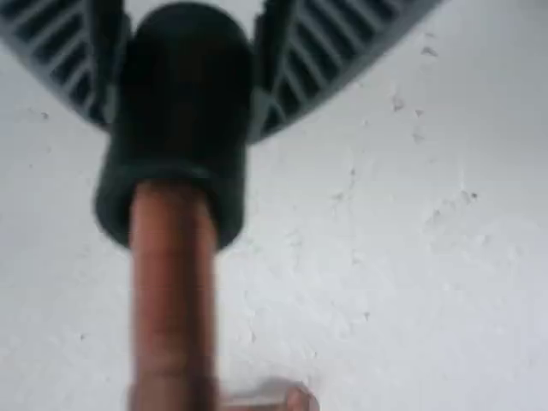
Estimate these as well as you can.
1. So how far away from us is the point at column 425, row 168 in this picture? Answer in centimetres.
24.6 cm
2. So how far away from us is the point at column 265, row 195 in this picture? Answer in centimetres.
27.0 cm
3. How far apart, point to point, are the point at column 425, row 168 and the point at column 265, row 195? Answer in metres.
0.106 m
